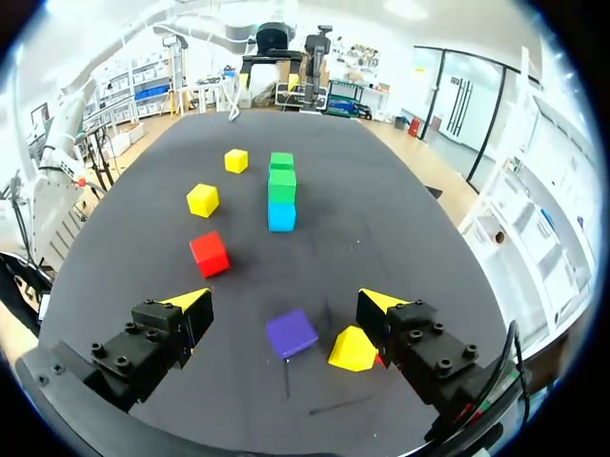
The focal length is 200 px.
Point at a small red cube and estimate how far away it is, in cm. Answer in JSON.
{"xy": [208, 248], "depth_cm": 18.1}
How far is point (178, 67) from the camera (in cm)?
265.2
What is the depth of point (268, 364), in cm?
13.6
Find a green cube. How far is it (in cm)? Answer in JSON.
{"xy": [282, 180], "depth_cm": 22.2}
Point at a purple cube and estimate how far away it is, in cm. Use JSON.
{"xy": [291, 332], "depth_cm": 13.2}
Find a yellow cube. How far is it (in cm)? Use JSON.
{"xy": [202, 199], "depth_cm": 23.0}
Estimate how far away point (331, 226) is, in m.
0.260
